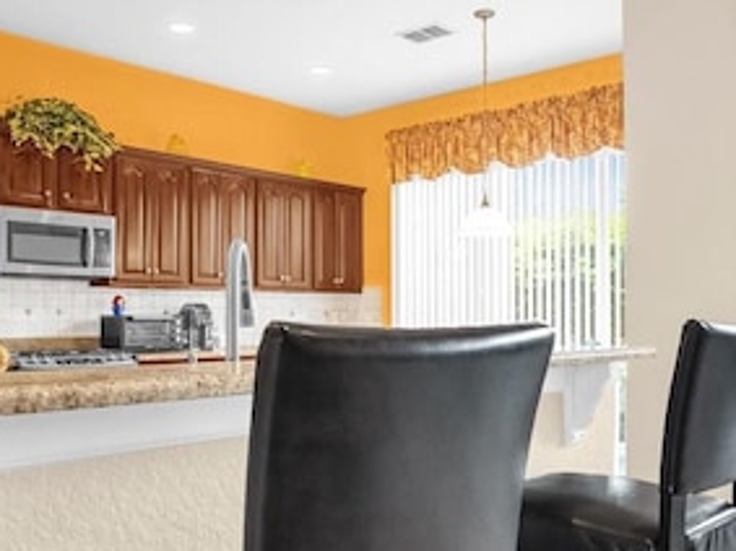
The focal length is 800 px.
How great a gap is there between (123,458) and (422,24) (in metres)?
3.85

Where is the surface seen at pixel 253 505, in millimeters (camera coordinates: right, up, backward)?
(-100, -205, -705)

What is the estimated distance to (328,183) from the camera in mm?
6276

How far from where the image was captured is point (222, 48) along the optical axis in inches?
200

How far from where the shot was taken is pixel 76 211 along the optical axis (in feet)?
15.9

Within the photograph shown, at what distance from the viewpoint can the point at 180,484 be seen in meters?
1.33

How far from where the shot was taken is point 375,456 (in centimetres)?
75

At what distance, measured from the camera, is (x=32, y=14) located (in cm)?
457

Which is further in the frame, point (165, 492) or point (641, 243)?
point (641, 243)

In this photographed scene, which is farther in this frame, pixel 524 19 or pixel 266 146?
pixel 266 146

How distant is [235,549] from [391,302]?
5074 millimetres

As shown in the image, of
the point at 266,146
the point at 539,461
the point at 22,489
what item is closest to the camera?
the point at 22,489

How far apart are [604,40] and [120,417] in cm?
437

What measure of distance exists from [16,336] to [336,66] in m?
2.61

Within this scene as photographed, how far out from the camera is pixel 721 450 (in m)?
1.46

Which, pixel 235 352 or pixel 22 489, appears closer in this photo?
pixel 22 489

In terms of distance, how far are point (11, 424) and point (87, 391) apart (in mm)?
232

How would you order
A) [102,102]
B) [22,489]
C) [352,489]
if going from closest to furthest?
[352,489] < [22,489] < [102,102]

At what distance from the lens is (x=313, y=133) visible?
6.64 metres

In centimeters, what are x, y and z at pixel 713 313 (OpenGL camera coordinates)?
(139, -16, -316)

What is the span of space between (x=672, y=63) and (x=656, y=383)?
1313 millimetres

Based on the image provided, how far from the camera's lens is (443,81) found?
572cm

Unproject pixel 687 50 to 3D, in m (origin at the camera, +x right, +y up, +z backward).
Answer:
(1.30, 0.90, -3.26)
